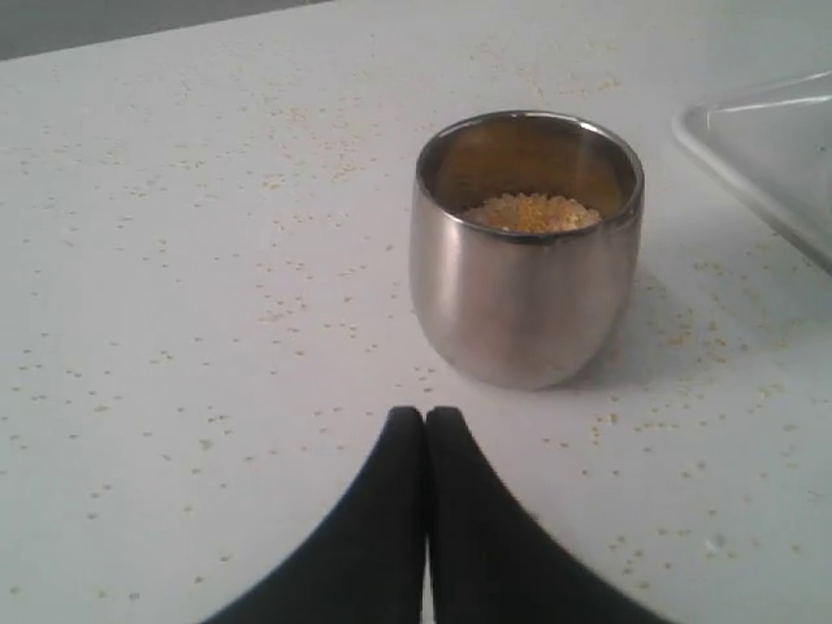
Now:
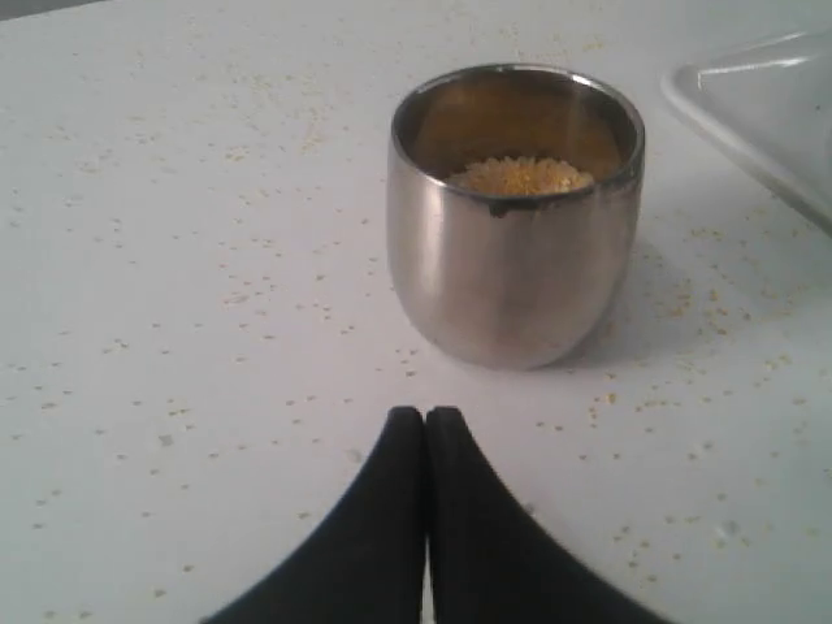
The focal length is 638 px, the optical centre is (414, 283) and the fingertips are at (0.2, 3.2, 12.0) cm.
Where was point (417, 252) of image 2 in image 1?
[437, 280]
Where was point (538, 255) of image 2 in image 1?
[546, 285]
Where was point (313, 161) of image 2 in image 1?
[344, 190]
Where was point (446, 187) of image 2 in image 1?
[463, 224]
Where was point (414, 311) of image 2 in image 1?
[432, 333]
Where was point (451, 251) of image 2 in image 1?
[467, 280]
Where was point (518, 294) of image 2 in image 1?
[527, 320]
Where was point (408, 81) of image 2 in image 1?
[433, 115]
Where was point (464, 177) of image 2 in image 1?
[481, 211]
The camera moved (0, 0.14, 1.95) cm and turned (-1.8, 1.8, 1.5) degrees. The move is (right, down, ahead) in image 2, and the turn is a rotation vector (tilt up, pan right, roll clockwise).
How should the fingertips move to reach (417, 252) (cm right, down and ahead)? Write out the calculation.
Match in image 1: (437, 280)
Lens distortion: small
With the camera's turn undone = (437, 280) rotated by (1.8, -1.8, -1.5) degrees = (417, 260)
Parallax in y = 260 − 252 = 8 px, too small to triangulate
Depth ≈ 17.8 cm
Right of the camera = (x − centre x) × depth ÷ focal length = (417 − 414) × 17.8 ÷ 638 = 0.1 cm
Down from the camera = (y − centre y) × depth ÷ focal length = (252 − 283) × 17.8 ÷ 638 = -0.9 cm
From the fingertips = (right, down, depth) − fingertips = (0.1, -0.9, 17.8) − (0.2, 3.2, 12.0) = (-0.1, -4.1, 5.8) cm
Between the fingers? no
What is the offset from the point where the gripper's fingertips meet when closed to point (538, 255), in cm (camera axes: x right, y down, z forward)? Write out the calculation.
Match in image 1: (546, 285)
Lens distortion: small
With the camera's turn undone = (546, 285) rotated by (1.8, -1.8, -1.5) degrees = (525, 262)
Parallax in x = 525 − 538 = -13 px
Pixels from centre = 525 − 414 = 111 px
Depth = (focal length × move right − pixels from centre × move ahead) ÷ parallax = (638 × 0 − 111 × 1.95) ÷ (-13) = (0 − 216.45) ÷ (-13) = -216.45 ÷ (-13) = 16.6 cm
Right of the camera = (x − centre x) × depth ÷ focal length = (538 − 414) × 16.6 ÷ 638 = 3.2 cm
Down from the camera = (y − centre y) × depth ÷ focal length = (255 − 283) × 16.6 ÷ 638 = -0.7 cm
From the fingertips = (right, down, depth) − fingertips = (3.2, -0.7, 16.6) − (0.2, 3.2, 12.0) = (3.0, -3.9, 4.6) cm
Between the fingers? no
